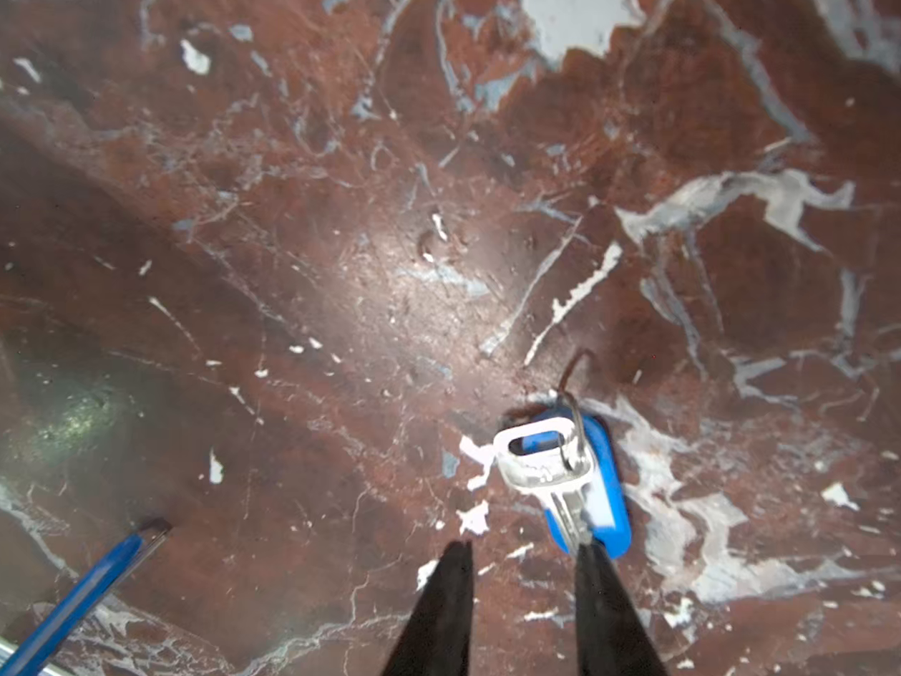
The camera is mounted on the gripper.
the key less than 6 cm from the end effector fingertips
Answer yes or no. yes
